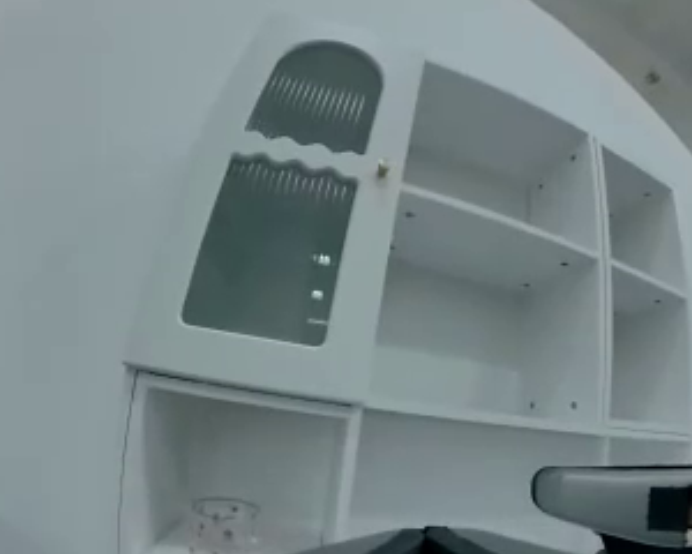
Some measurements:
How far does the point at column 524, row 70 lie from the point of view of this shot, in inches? 41.6 in
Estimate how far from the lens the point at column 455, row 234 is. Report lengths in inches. 23.2 in
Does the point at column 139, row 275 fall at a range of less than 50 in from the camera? Yes
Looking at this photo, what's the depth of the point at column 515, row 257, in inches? 24.0 in
